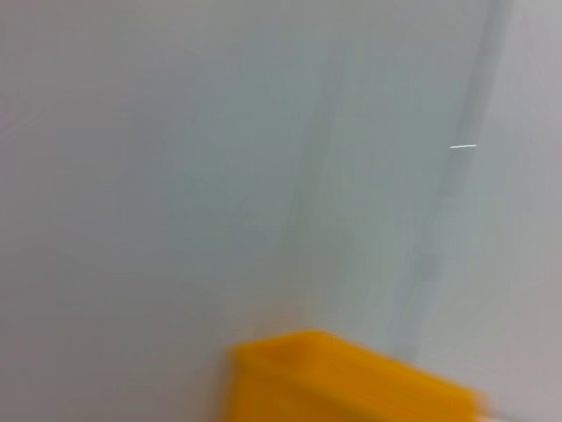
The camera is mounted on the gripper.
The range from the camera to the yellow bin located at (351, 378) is 0.537 m.
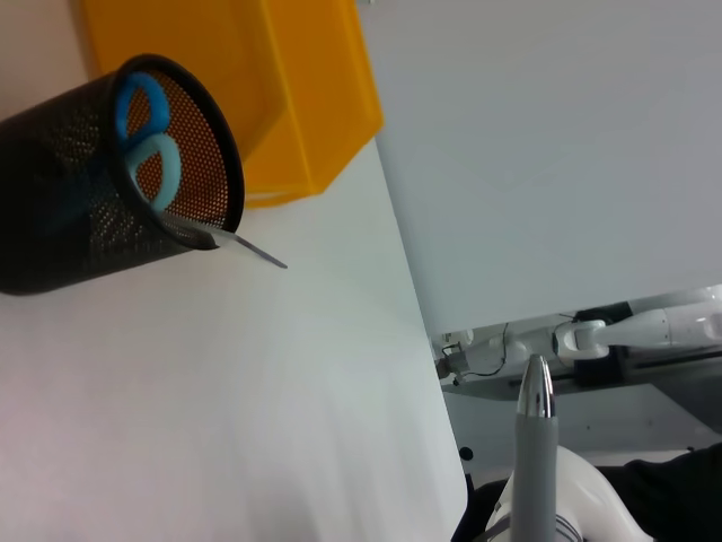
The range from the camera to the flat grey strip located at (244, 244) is 0.475 m.
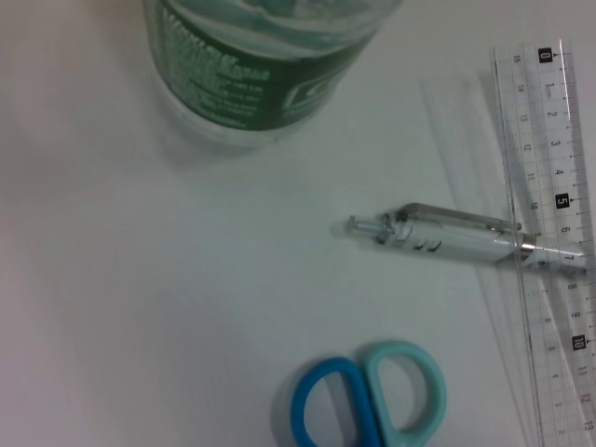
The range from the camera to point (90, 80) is 0.185 m.
